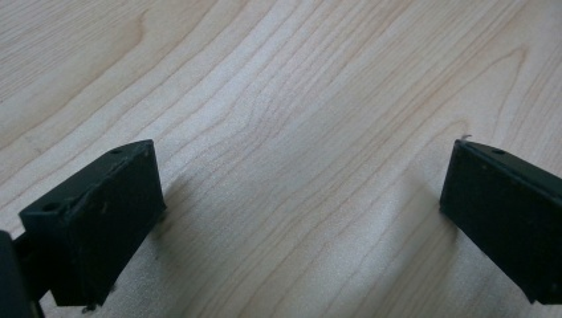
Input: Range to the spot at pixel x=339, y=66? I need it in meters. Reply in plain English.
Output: From the viewpoint of this photo, the spot at pixel x=339, y=66 is 0.120 meters away.
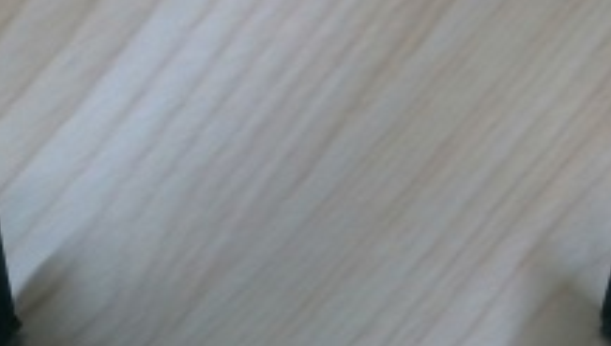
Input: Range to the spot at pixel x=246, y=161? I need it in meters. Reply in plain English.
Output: From the viewpoint of this photo, the spot at pixel x=246, y=161 is 0.109 meters away.
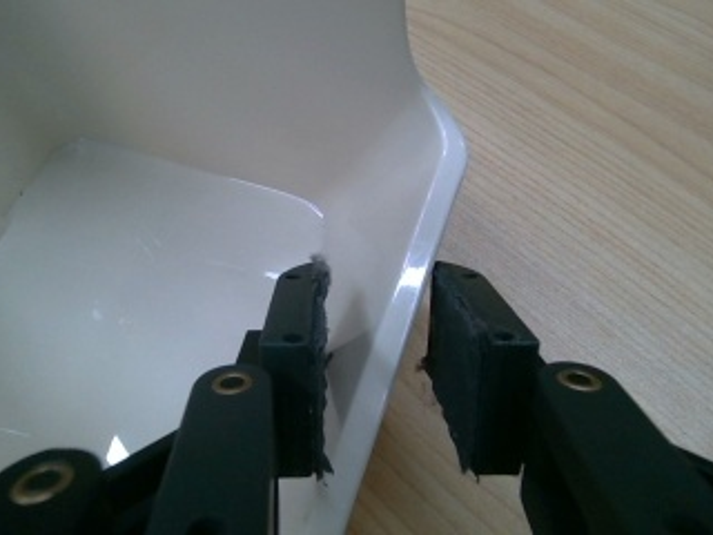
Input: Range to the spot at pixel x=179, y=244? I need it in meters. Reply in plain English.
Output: From the viewpoint of this photo, the spot at pixel x=179, y=244 is 0.169 meters away.
